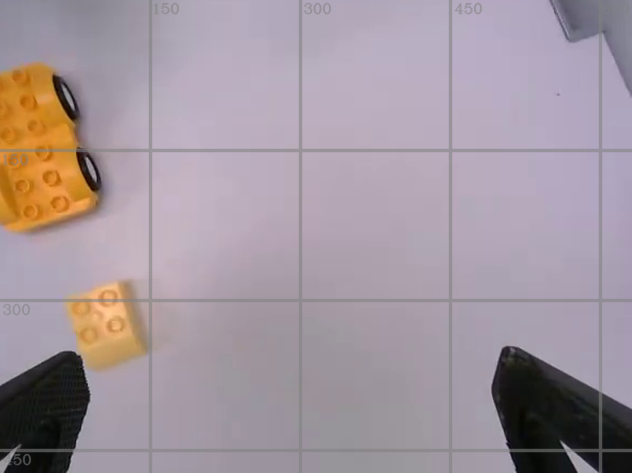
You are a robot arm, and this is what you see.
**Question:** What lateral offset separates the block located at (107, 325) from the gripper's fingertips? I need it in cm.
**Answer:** left: 10.3 cm

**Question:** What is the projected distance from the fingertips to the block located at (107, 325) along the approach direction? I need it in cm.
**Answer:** 12.0 cm

